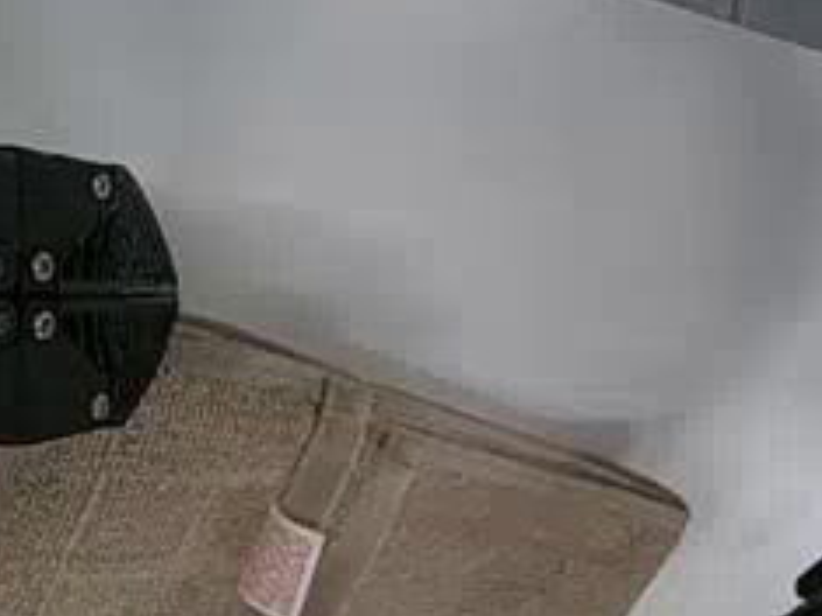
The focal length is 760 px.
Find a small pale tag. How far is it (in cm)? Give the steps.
Position in the image: (281, 561)
Edges: (254, 553), (310, 581)
Size in pixels = √((310 - 254)² + (581 - 553)²) = 63 px
Actual size ≈ 2.2 cm
Distance from the camera = focal length · actual size / size in pixels = 760 · 2.2 / 63 = 26.5 cm
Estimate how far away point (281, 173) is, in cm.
23.6
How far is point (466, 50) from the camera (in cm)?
25.1
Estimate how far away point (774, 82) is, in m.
0.321
